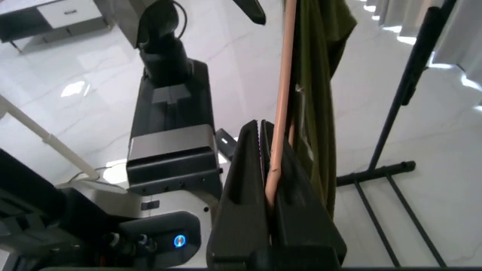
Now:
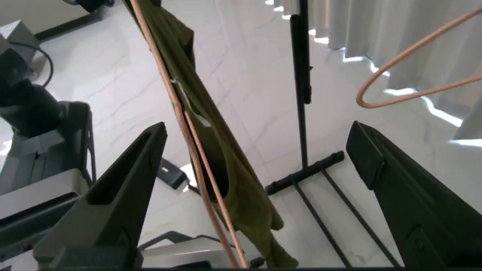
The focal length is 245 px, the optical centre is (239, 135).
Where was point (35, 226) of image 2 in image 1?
[172, 171]
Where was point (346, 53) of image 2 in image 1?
[435, 59]
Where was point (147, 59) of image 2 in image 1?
[215, 29]
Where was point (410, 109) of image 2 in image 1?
out of view
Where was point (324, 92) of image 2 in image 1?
hidden
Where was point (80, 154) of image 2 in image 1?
[206, 112]
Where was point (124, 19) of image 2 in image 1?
out of view
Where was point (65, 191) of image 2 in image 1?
[202, 144]
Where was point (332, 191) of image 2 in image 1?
[395, 199]
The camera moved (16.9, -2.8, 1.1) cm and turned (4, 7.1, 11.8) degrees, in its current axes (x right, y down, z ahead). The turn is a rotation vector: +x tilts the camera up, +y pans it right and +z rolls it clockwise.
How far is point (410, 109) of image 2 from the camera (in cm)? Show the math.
In image 1: out of view, so can't triangulate
Estimated depth ≈ 122.9 cm
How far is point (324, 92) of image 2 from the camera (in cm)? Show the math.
In image 1: hidden, so can't triangulate
Estimated depth ≈ 144.9 cm
